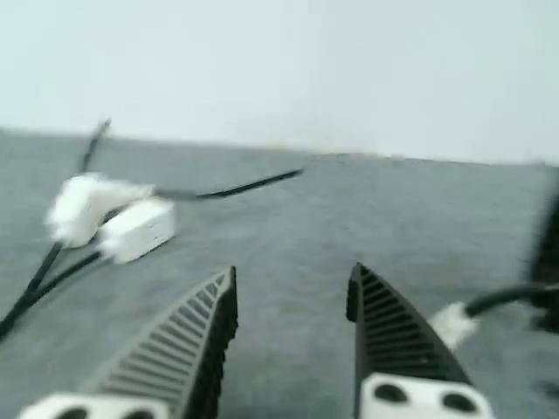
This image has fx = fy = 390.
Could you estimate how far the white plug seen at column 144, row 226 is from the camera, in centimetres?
28.1 centimetres

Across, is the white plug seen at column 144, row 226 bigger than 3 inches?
No

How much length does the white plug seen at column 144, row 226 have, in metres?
0.059 metres

